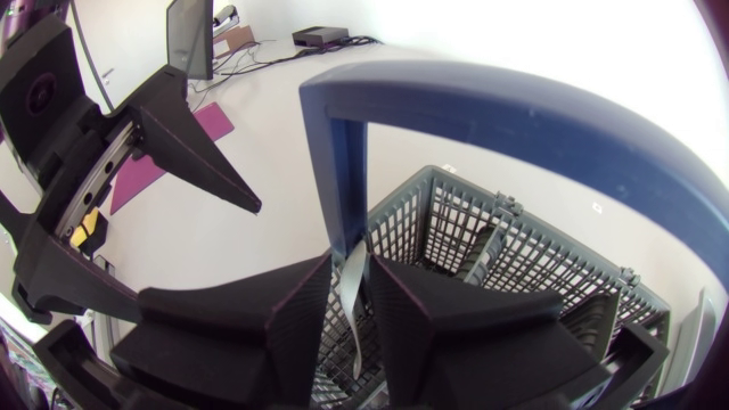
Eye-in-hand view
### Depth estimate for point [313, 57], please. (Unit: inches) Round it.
approx. 30 inches

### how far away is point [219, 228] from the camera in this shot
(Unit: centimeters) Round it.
approx. 31 centimeters

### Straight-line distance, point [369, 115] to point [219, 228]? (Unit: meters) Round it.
approx. 0.31 meters

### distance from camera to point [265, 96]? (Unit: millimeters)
approx. 586 millimeters

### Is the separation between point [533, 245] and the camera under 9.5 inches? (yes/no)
yes

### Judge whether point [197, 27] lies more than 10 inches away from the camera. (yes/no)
yes

